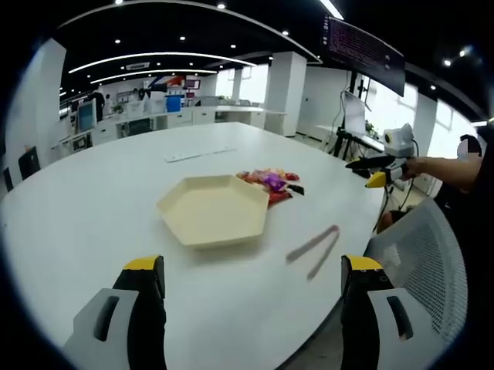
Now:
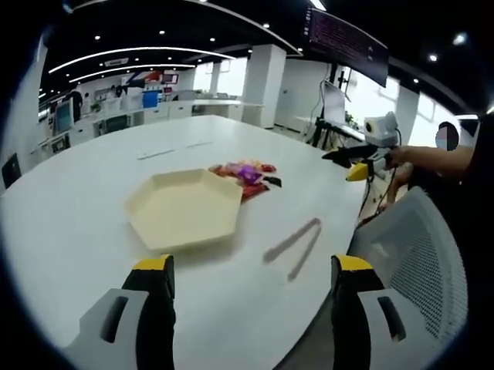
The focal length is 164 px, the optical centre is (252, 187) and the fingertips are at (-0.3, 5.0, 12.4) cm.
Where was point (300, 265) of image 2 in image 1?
[318, 266]
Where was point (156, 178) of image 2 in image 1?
[187, 181]
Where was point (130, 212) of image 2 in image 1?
[163, 211]
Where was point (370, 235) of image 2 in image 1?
[384, 243]
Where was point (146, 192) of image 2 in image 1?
[178, 193]
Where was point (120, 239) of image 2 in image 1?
[152, 235]
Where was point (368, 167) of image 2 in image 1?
[386, 175]
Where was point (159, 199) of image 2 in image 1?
[191, 200]
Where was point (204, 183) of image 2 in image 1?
[233, 187]
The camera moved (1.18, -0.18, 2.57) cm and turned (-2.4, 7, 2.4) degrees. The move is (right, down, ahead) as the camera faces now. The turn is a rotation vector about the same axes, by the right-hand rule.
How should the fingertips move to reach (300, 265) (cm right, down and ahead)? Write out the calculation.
In image 1: (318, 266)
Lens distortion: too large to triangulate
Depth by eye ≈ 21.0 cm
Right of the camera ≈ 6.9 cm
Down from the camera ≈ 11.3 cm
Offset = (right, down, depth) - fingertips = (6.9, 11.3, 21.0) - (-0.3, 5.0, 12.4) = (7.2, 6.3, 8.6) cm
If I closed now, would that point be between the fingertips? no
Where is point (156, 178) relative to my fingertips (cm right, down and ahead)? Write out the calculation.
In image 1: (187, 181)
Lens distortion: too large to triangulate
Depth by eye ≈ 29.5 cm
Right of the camera ≈ -19.8 cm
Down from the camera ≈ -1.8 cm
Offset = (right, down, depth) - fingertips = (-19.8, -1.8, 29.5) - (-0.3, 5.0, 12.4) = (-19.5, -6.8, 17.1) cm
If I closed now, would that point be between the fingertips? no
